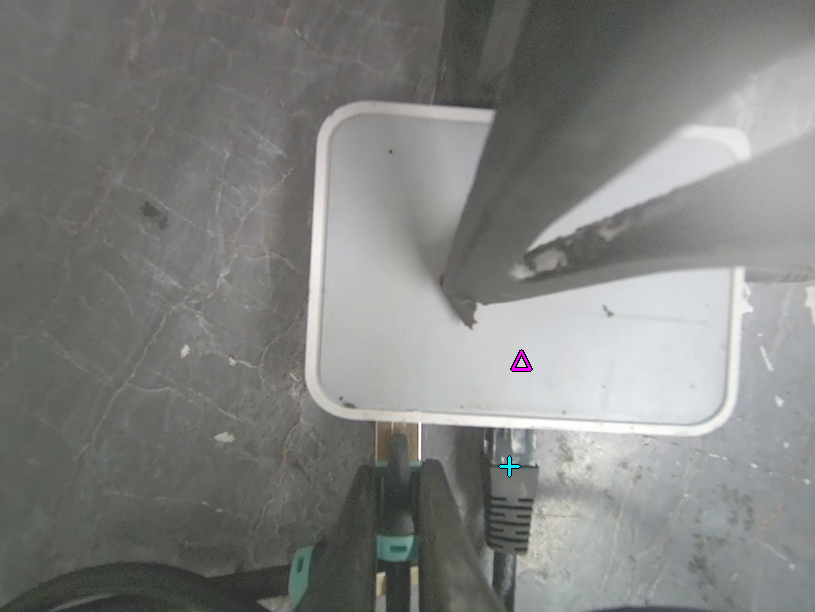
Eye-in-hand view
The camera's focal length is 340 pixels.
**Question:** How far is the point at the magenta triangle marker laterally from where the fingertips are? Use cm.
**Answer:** right by 3.0 cm

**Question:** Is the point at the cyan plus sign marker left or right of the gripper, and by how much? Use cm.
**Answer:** right by 3.0 cm

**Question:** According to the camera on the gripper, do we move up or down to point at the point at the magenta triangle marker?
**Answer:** up

